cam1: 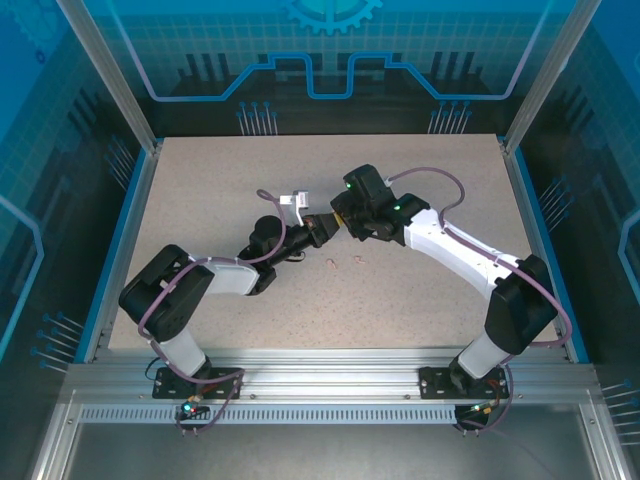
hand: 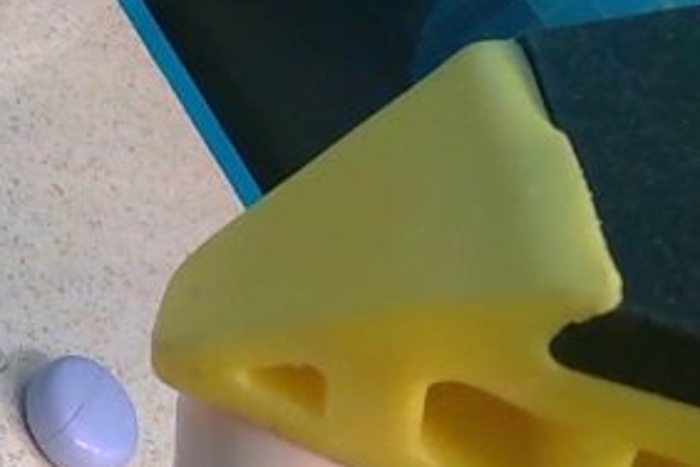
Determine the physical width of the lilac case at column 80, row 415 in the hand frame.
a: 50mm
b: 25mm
a
